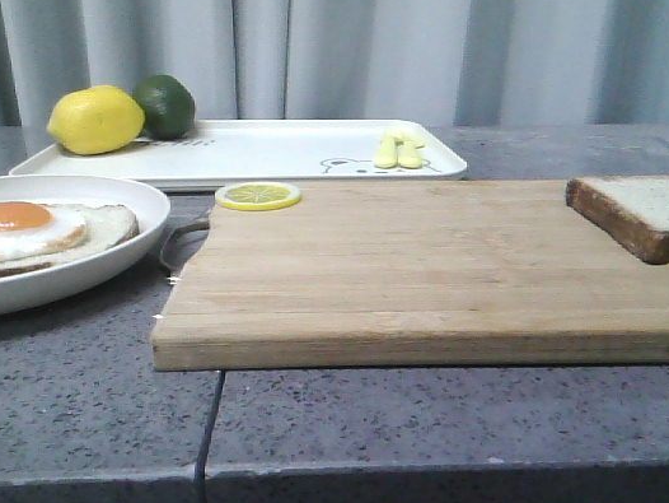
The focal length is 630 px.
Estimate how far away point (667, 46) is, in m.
0.812
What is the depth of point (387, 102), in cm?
83.6
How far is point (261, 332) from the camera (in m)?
0.255
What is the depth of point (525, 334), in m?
0.257
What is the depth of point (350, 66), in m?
0.823
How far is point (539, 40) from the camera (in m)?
0.821
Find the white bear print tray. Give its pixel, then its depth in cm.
(377, 157), 56.7 cm
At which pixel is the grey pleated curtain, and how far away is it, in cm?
(550, 55), 81.7 cm
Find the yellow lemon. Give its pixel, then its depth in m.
(93, 120), 0.586 m
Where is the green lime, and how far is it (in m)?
(168, 103), 0.650 m
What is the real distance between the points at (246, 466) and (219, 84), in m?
0.649
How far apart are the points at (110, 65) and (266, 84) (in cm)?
18.9
